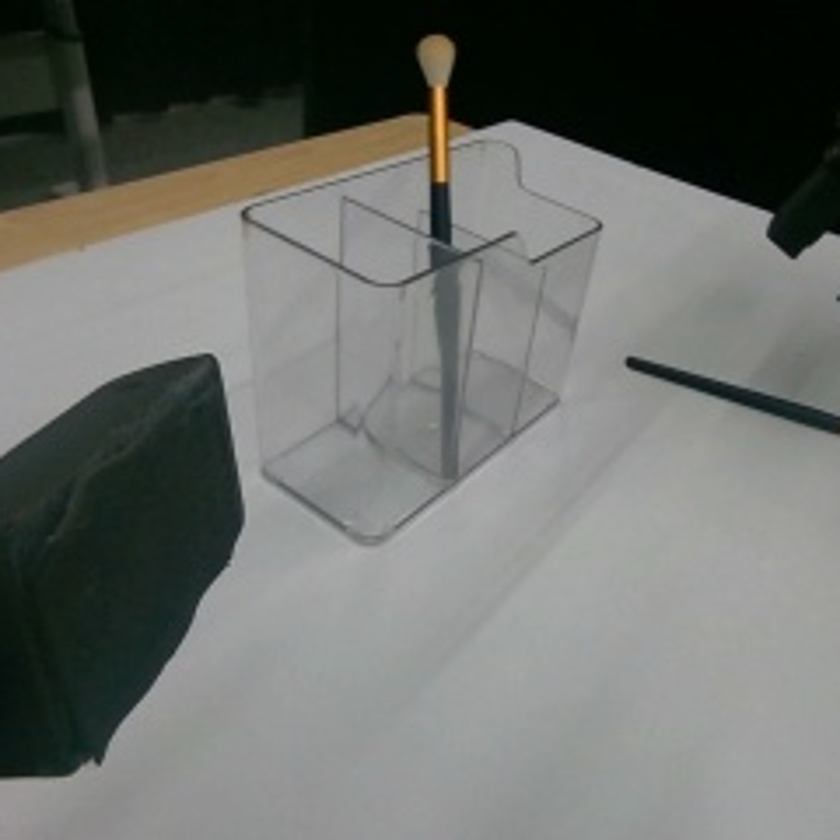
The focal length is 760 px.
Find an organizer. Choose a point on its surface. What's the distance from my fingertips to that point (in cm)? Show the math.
Where the fingertips would meet: pixel (608, 463), depth ≈ 11.2 cm
Organizer: pixel (411, 327), depth ≈ 21.4 cm
Ahead = object depth - fingertip depth = 21.4 - 11.2 = 10.2 cm
Right of the fingertips ≈ -4.6 cm
Down from the fingertips ≈ -3.2 cm
Straight-line distance = sqrt(ahead^2 + right^2 + down^2) = sqrt(10.2^2 + (-4.6)^2 + (-3.2)^2) = 11.6 cm
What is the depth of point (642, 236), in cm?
52.3
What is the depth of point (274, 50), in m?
2.439
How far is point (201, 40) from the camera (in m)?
2.219
